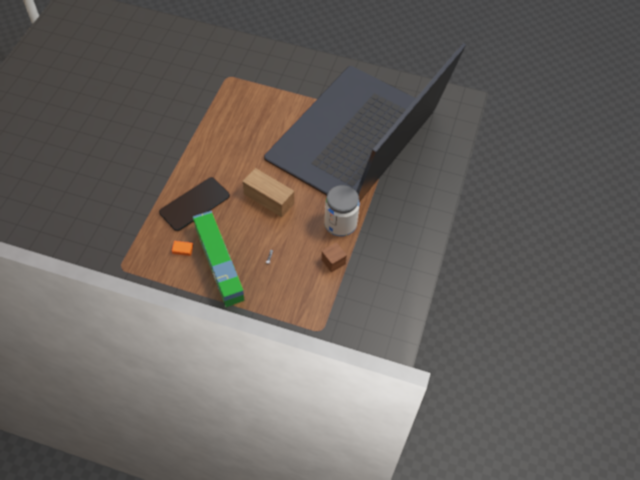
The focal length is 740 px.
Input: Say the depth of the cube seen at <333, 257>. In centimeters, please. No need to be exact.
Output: 149 cm
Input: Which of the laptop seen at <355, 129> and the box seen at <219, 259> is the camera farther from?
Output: The laptop
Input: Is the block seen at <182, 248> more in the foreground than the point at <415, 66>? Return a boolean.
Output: True
